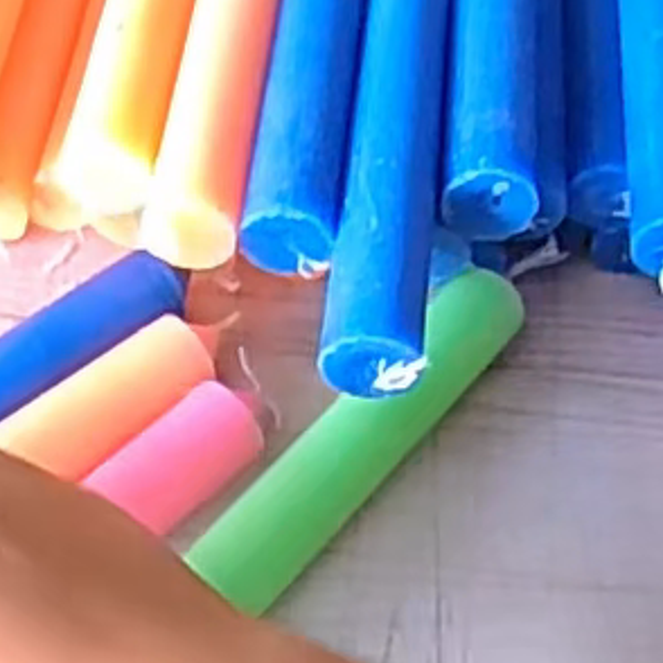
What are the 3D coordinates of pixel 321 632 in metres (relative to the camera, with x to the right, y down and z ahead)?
(-0.003, 0.089, 0.378)

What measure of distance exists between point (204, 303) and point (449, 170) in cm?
9.6

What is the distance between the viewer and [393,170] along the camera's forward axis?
0.387m

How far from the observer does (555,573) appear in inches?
15.53

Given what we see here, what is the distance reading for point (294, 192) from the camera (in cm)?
38.2

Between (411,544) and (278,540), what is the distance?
0.045 meters

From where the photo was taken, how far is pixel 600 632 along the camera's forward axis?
0.384 metres

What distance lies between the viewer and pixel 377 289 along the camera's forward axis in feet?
1.184

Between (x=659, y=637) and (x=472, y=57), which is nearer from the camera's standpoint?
(x=659, y=637)

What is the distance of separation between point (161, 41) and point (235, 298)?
0.088 m

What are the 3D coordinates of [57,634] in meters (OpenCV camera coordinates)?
(-0.060, 0.066, 0.273)

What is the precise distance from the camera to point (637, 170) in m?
0.409

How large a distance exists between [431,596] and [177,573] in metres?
0.118

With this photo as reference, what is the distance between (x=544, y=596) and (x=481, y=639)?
24mm

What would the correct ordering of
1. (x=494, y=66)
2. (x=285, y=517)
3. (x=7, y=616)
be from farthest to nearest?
(x=494, y=66) > (x=285, y=517) > (x=7, y=616)

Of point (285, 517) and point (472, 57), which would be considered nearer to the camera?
point (285, 517)

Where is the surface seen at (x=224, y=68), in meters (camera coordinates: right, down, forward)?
(-0.035, -0.084, 0.420)

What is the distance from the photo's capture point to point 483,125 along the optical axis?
0.405 meters

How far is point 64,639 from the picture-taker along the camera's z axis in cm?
27.3

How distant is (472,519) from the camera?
40.4 centimetres

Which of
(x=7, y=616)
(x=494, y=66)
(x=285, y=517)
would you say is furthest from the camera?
(x=494, y=66)

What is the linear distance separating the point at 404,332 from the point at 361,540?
0.250 feet
